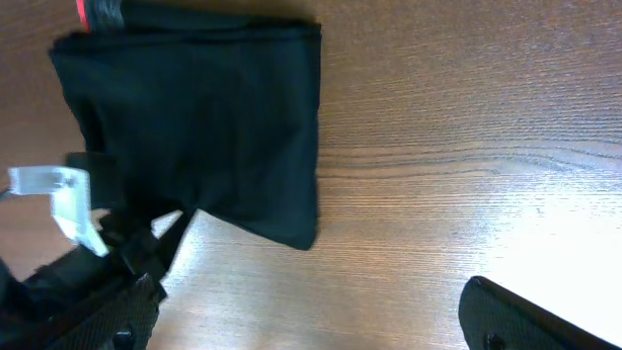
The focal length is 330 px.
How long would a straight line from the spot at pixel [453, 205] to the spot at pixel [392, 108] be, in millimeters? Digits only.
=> 97
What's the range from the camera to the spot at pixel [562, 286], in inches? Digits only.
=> 10.8
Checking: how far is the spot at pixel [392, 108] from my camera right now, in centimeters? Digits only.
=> 26.7
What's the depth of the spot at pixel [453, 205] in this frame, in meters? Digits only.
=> 0.279
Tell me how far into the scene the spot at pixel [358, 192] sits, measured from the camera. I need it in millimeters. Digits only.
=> 299
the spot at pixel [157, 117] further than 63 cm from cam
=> Nope
